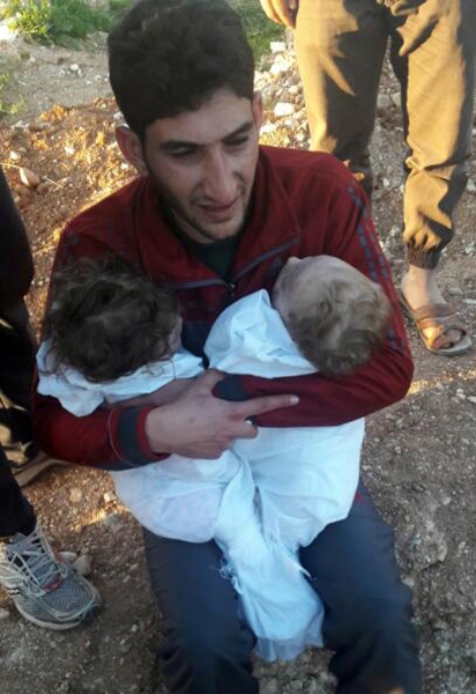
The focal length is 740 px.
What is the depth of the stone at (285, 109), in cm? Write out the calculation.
Opposite edges: (273, 110), (295, 110)
True size ≈ 12.7 cm
Size in the image = 295 − 273 = 22 px
Depth = focal length × true size ÷ size in the image = 740 × 12.7 ÷ 22 = 427.2 cm
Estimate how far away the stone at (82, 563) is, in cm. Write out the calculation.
Opposite edges: (84, 553), (84, 576)
True size ≈ 8.0 cm
Size in the image = 576 − 553 = 23 px
Depth = focal length × true size ÷ size in the image = 740 × 8.0 ÷ 23 = 257.4 cm
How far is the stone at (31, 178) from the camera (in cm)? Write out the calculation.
Opposite edges: (18, 168), (40, 183)
True size ≈ 14.4 cm
Size in the image = √((40 − 18)² + (183 − 168)²) = 27 px
Depth = focal length × true size ÷ size in the image = 740 × 14.4 ÷ 27 = 394.7 cm
